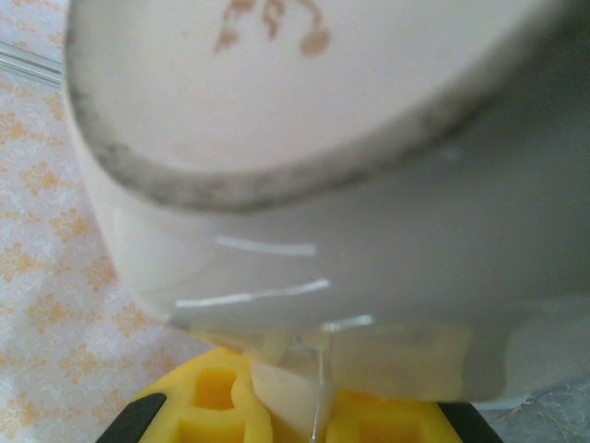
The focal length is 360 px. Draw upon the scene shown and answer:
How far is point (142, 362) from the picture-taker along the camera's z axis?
0.61 metres

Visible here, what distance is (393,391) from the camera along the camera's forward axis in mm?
63

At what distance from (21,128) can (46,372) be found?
0.40m

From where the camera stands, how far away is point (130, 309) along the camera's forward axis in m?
0.62

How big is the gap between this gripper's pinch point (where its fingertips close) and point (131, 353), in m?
0.62

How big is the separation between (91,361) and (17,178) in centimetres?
31.9

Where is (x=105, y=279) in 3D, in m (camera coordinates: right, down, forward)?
(-0.331, 0.104, 0.613)

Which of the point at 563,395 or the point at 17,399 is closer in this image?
the point at 563,395

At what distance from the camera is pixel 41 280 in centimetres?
56.3

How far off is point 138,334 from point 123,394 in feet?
0.31

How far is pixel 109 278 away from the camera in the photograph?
24.23 inches

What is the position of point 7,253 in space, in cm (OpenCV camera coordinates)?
(-44.6, 5.3, 54.7)

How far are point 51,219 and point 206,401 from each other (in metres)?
0.66

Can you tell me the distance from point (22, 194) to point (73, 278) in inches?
6.18

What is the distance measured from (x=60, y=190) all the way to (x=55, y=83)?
0.19 metres

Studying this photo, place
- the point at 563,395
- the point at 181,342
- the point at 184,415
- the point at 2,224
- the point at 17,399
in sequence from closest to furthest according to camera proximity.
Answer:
the point at 184,415, the point at 563,395, the point at 17,399, the point at 2,224, the point at 181,342

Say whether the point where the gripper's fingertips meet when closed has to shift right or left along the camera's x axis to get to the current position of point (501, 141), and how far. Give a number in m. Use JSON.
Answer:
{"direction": "right", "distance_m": 0.025}

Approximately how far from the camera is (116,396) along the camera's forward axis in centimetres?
58.1

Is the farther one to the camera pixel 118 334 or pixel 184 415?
pixel 118 334

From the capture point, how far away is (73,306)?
57.8 centimetres

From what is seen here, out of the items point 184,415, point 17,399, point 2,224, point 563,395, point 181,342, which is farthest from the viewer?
point 181,342

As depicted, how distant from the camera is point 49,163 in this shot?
606 millimetres

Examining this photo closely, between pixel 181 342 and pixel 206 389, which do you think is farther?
pixel 181 342

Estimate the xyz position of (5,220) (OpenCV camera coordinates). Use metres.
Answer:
(-0.457, 0.003, 0.556)

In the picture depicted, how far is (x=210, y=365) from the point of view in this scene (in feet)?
0.23

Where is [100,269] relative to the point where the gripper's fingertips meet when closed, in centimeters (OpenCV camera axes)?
(-33.8, 5.3, 51.8)

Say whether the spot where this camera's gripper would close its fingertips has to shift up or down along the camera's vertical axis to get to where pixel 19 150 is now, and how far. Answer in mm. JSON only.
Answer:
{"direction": "up", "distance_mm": 147}
